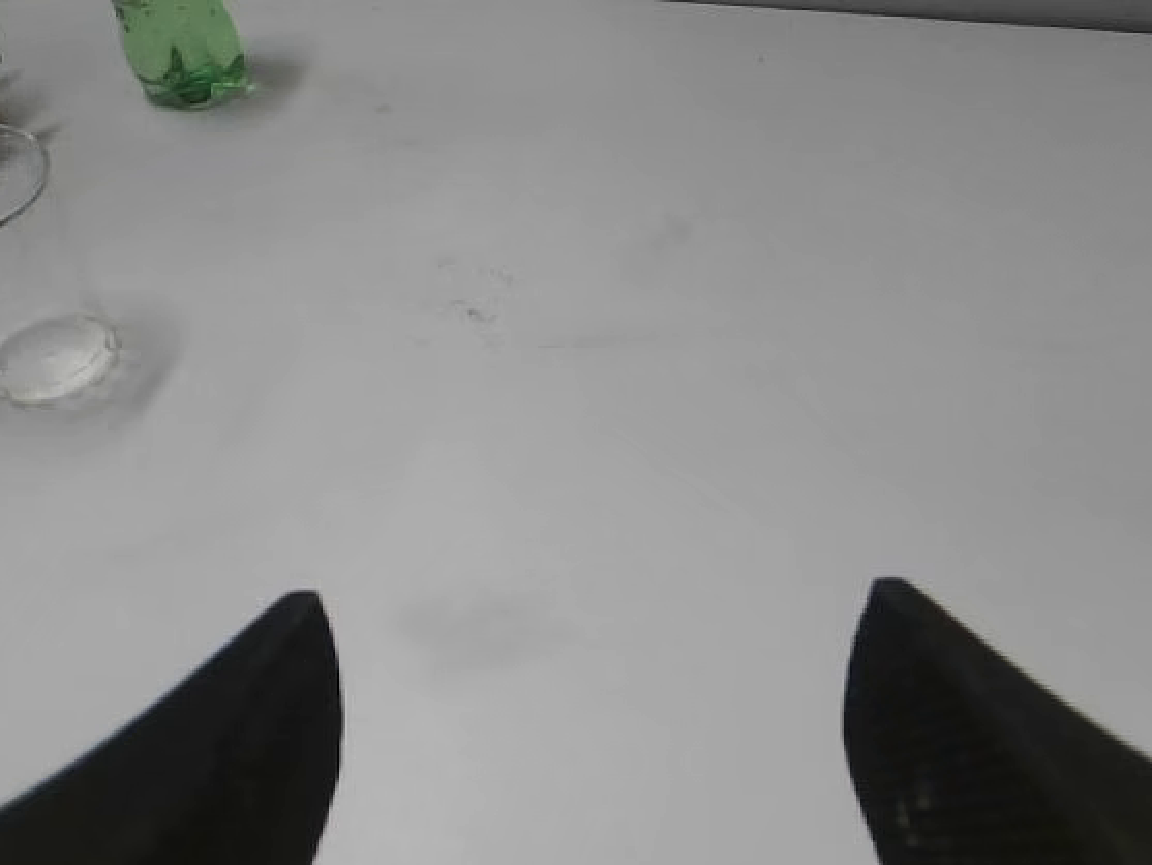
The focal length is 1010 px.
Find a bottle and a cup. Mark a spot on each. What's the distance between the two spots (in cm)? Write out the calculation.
Bottle: at (183, 46), depth ≈ 54.7 cm
Cup: at (21, 321), depth ≈ 39.9 cm
Difference in the image plane ≈ 16.7 cm
Depth difference = 54.7 − 39.9 = 14.8 cm
Straight-line distance = √(difference in the image plane² + depth difference²) = √(16.7² + 14.8²) = 22.3 cm
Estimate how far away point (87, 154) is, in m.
0.55
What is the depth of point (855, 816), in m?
0.32
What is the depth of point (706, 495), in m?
0.39
